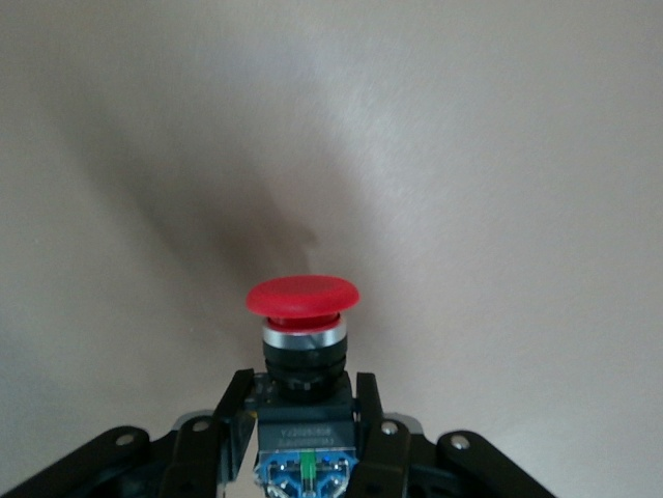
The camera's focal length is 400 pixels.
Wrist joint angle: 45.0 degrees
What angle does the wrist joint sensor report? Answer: The wrist joint angle is 45.0 degrees.
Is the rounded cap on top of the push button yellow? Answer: No, it's red.
What distance is the button located at (304,294) from the camera at? Answer: ~5.3 inches.
Is the spot at pixel (119,482) nearer to the camera than the spot at pixel (328,102), or the other way round? Answer: The spot at pixel (119,482).
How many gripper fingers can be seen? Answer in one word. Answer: Two
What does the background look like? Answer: A plain, pale grey surface
